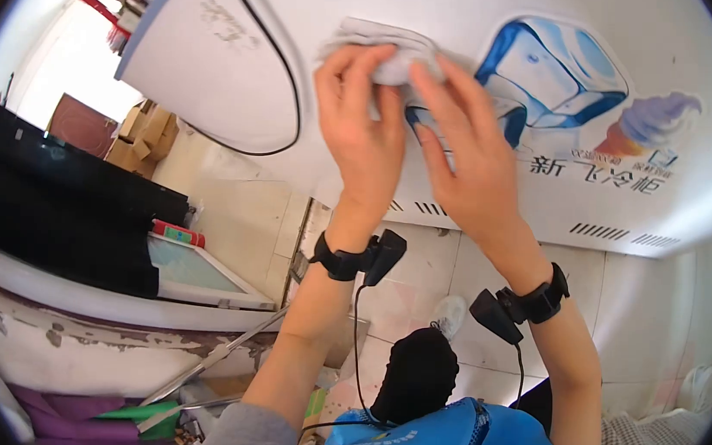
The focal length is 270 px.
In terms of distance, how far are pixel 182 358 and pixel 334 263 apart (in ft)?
1.93

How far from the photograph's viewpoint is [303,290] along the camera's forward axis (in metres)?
0.30

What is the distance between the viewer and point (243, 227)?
1314 mm

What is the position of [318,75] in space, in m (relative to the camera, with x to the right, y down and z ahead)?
(-0.029, -0.113, 0.181)

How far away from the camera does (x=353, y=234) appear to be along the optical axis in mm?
260

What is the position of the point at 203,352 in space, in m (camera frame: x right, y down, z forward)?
(-0.434, 0.369, 0.597)

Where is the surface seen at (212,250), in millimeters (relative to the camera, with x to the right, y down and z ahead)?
(-855, 165, 1410)

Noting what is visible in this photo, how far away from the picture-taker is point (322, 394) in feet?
2.59

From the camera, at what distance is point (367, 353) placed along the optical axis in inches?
32.10

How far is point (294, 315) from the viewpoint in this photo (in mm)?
301

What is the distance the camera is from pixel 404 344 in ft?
1.25

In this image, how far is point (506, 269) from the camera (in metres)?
0.21

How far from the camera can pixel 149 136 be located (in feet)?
6.20

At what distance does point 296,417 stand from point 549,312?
26.4 cm

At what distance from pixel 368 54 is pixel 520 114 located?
0.17 metres
